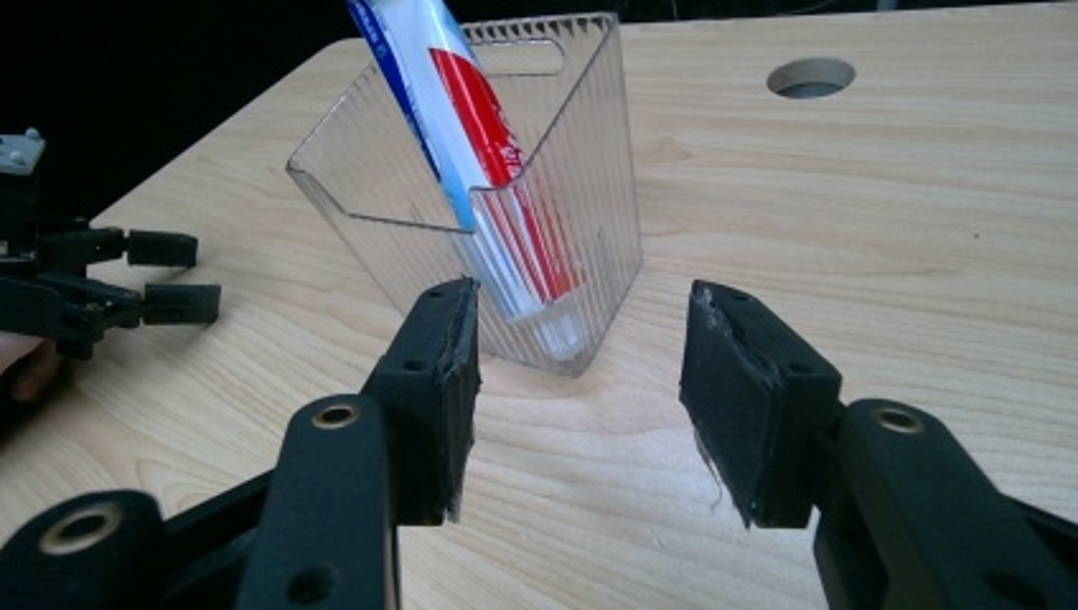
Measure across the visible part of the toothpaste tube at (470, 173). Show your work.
True size ≈ 3.5 cm
Endpoints: (443, 187), (520, 149)
Size in the image = √((520 - 443)² + (187 - 149)²) = 86 px
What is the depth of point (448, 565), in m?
0.20
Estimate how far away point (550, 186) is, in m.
0.17
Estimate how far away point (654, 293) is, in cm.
25.7
